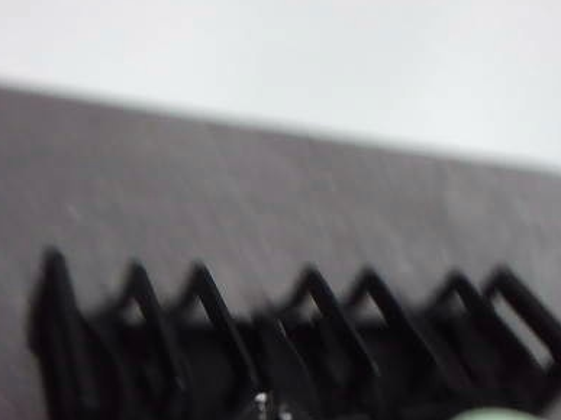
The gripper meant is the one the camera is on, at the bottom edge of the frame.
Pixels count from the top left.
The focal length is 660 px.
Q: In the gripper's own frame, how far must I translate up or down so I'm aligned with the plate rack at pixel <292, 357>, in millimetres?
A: Go 148 millimetres down.
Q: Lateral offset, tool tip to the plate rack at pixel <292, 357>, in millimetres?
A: Roughly 14 millimetres to the right.
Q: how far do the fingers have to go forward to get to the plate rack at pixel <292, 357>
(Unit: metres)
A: About 0.321 metres along the axis.
